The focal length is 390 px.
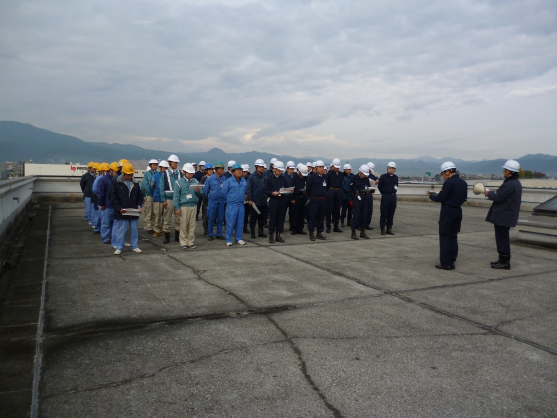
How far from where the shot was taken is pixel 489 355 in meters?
3.73

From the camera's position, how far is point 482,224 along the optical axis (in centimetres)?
1400

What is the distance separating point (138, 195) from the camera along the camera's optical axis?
8.36m

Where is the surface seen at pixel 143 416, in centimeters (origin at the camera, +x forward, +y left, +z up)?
(272, 95, -145)

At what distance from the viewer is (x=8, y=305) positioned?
4.87 m

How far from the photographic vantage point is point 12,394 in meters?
2.95

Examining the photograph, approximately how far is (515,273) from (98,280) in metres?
7.11

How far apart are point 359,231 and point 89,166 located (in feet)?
28.5

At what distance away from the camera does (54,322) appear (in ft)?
14.1

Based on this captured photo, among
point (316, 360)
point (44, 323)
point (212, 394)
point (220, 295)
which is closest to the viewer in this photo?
point (212, 394)

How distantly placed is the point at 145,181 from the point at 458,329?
9064 mm

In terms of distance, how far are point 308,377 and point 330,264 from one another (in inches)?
168

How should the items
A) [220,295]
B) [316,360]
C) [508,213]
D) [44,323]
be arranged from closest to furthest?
1. [316,360]
2. [44,323]
3. [220,295]
4. [508,213]

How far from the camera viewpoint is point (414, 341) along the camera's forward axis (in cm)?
400

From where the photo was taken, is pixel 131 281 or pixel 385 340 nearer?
pixel 385 340

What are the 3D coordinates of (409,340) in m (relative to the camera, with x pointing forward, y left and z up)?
(4.01, -1.36, -1.36)

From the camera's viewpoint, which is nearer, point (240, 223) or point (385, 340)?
point (385, 340)

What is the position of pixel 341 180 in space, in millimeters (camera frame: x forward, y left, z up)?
(12055, -1966, 892)

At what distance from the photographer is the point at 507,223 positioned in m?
7.17

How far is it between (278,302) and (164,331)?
1.59m

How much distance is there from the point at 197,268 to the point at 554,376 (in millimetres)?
5308

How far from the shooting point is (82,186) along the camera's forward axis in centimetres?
1223

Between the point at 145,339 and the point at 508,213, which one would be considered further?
the point at 508,213
